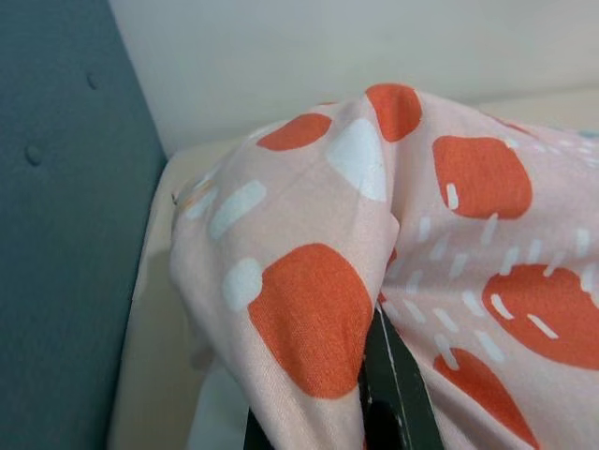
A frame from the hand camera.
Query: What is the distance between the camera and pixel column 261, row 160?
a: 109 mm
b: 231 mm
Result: a: 109 mm
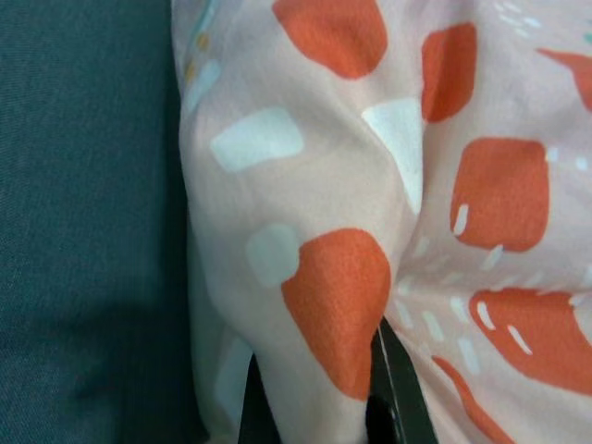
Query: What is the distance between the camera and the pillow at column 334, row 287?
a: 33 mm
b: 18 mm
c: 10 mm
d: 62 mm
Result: d: 62 mm
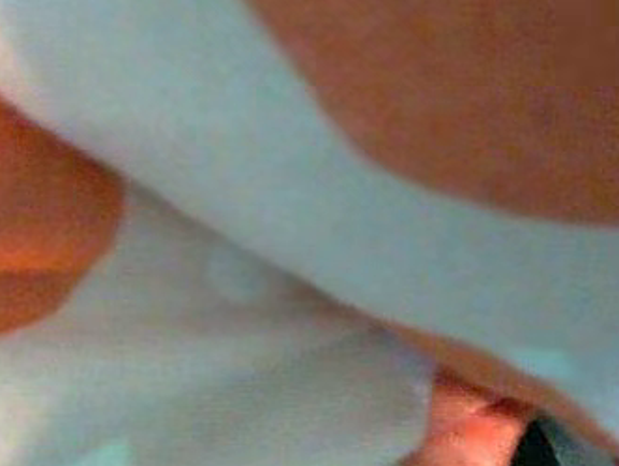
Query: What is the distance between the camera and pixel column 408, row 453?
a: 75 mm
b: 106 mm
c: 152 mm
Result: a: 75 mm
